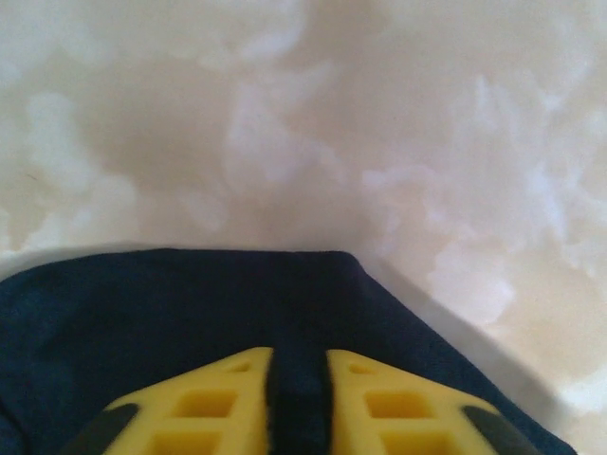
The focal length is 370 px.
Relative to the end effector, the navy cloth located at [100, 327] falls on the left.
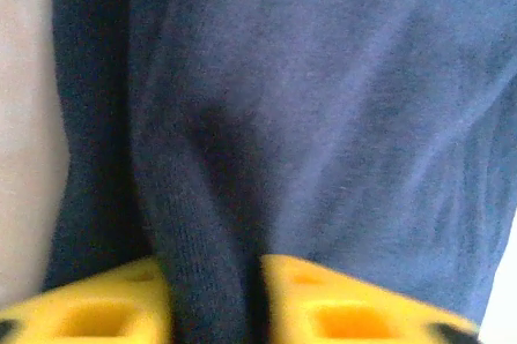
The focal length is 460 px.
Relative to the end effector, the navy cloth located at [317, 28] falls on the right.
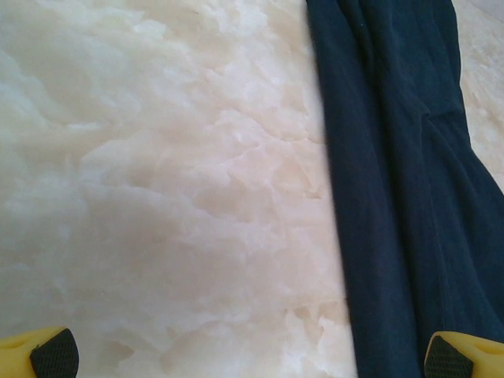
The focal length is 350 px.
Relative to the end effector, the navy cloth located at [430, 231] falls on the right.
